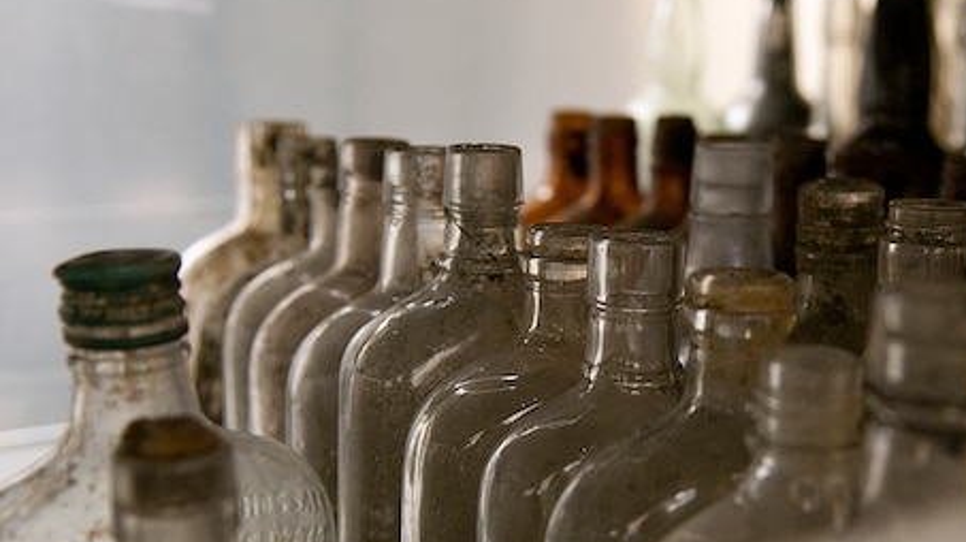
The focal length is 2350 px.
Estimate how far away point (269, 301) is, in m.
1.017
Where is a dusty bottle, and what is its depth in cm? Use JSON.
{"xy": [576, 432], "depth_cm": 80.0}
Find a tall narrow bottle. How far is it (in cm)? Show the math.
Pixel: (431, 340)
Edge pixels: (342, 540), (512, 148)
Apparent size = √((512 − 342)² + (540 − 148)²) = 427 px
True size ≈ 15.9 cm
Distance = focal length × true size ÷ apparent size = 2350 × 15.9 ÷ 427 = 87.5 cm
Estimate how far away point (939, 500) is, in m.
0.664
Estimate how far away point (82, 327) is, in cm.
73.1
